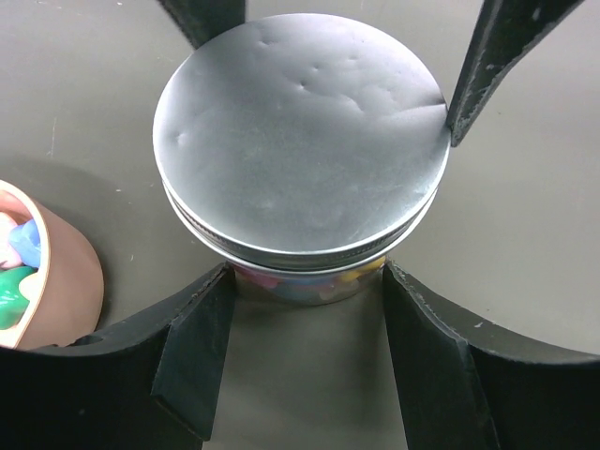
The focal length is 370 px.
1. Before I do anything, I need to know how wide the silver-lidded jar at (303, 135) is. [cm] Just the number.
8.3
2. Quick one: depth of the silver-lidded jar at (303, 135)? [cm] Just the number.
9.9
